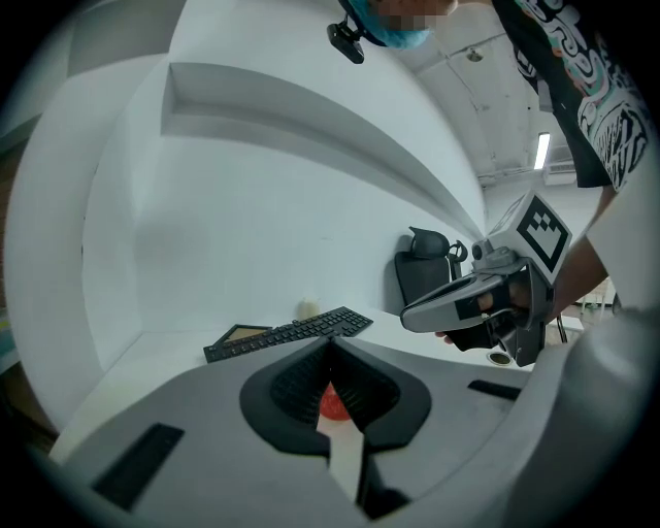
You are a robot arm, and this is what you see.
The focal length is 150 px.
- Need the farther of the point at (289,261) and the point at (279,368) from the camera. Reply in plain English.
- Of the point at (289,261) and the point at (279,368), the more distant from the viewpoint is the point at (289,261).
- The point at (271,217) is it farther from camera than the point at (344,209)?
- No
- How far from the camera would you say the point at (409,211) is? Reply in plain English.
- Measured from the camera, the point at (409,211) is 89.8 centimetres away.
- Would the point at (309,178) be farther from the viewpoint than the point at (392,153)?
- No
